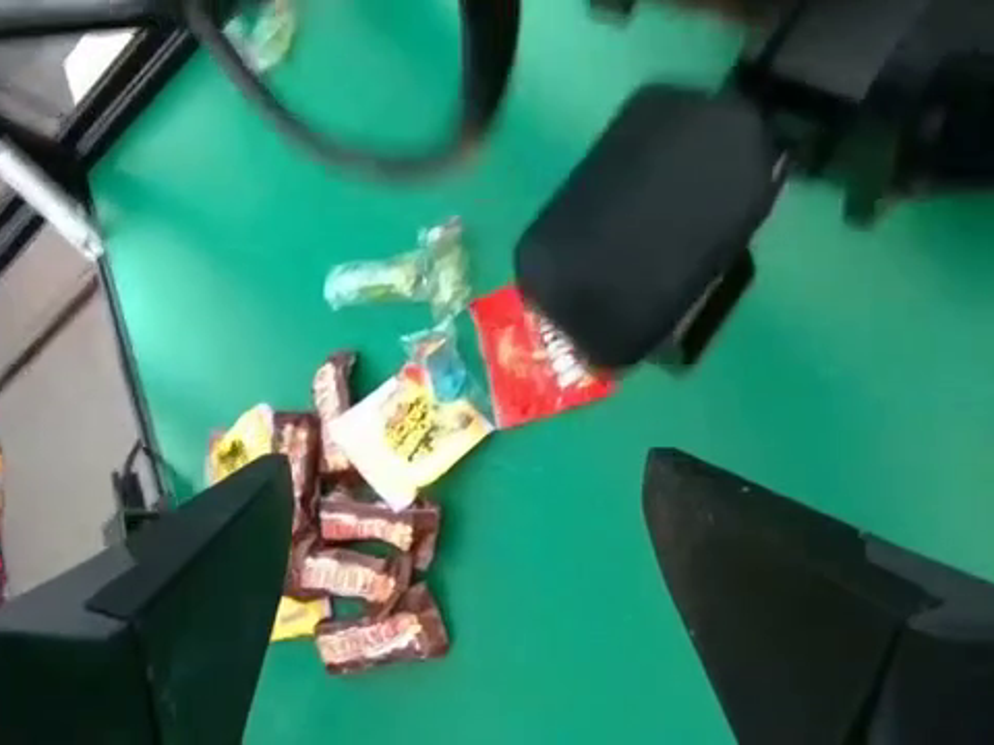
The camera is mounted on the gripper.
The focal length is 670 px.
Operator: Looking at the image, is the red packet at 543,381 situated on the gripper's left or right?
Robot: I'd say right.
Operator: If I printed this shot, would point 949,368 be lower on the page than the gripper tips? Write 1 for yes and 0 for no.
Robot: 0.
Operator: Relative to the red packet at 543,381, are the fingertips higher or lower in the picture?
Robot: In the picture, the fingertips appear lower than the red packet at 543,381.
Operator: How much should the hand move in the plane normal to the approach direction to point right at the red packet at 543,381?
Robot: Move the gripper 71 millimeters right and 90 millimeters down.
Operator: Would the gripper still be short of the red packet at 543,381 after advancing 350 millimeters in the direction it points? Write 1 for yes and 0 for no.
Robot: 0
